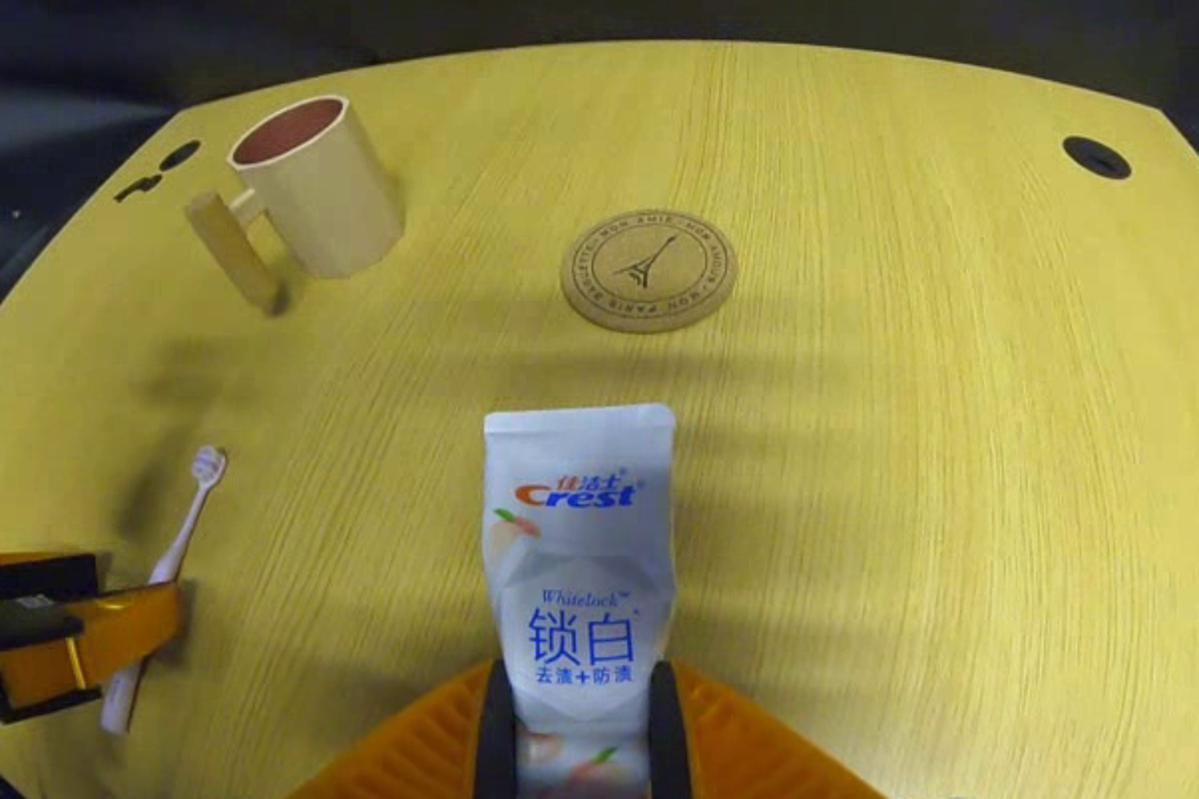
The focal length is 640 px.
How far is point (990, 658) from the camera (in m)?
0.180
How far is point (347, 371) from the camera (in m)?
0.318
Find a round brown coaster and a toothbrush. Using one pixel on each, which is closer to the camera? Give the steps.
Round brown coaster: at (648, 264), depth ≈ 32.1 cm
Toothbrush: at (206, 457), depth ≈ 28.7 cm
Depths: 28.7 < 32.1
Closer to the camera: toothbrush
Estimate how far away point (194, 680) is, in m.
0.228
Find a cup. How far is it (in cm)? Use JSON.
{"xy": [303, 158], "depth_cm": 29.4}
